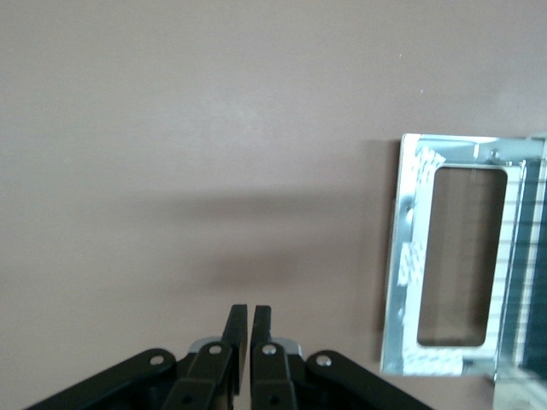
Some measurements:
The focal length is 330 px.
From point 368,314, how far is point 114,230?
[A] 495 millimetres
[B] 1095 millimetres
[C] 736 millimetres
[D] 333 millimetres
[D] 333 millimetres
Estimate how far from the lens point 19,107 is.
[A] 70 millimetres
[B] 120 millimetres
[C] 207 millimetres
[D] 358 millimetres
[D] 358 millimetres
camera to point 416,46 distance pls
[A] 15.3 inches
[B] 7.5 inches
[A] 15.3 inches
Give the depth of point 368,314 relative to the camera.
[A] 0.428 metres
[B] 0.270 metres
[A] 0.428 metres
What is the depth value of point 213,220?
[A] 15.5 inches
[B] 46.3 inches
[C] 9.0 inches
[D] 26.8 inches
[A] 15.5 inches
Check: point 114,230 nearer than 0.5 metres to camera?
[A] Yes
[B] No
[A] Yes
